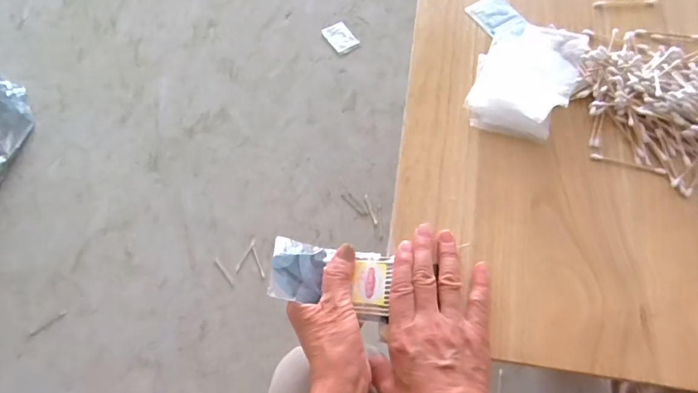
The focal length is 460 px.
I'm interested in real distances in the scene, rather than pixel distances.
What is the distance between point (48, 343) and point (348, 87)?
0.848 m

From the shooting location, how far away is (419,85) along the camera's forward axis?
0.516m

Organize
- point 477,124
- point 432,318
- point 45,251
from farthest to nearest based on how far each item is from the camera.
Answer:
point 45,251
point 477,124
point 432,318

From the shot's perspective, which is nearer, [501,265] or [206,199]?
[501,265]

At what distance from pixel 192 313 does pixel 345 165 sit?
1.477 ft

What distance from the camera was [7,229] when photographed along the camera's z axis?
1.013 metres

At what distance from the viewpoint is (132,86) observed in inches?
45.45

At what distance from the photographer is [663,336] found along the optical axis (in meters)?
0.395

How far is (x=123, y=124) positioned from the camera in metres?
1.104

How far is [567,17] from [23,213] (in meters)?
1.130

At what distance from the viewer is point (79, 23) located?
1.282m

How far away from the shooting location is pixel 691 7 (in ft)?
1.809

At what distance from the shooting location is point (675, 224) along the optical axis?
1.438 feet

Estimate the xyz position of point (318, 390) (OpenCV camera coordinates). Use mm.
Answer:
(-23, 148, 350)

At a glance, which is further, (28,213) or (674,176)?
(28,213)

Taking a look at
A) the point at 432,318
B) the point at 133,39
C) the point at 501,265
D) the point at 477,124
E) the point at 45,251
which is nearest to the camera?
the point at 432,318

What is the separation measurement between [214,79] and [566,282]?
995 millimetres

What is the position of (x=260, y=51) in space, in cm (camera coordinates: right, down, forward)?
(-23.3, -38.0, 120.3)

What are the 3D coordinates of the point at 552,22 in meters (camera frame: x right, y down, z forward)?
(0.244, -0.209, 0.549)

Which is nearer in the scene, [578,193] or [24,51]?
[578,193]

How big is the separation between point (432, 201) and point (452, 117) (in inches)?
4.18

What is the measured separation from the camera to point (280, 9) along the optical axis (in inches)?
49.56

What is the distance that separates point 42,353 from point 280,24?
3.089ft
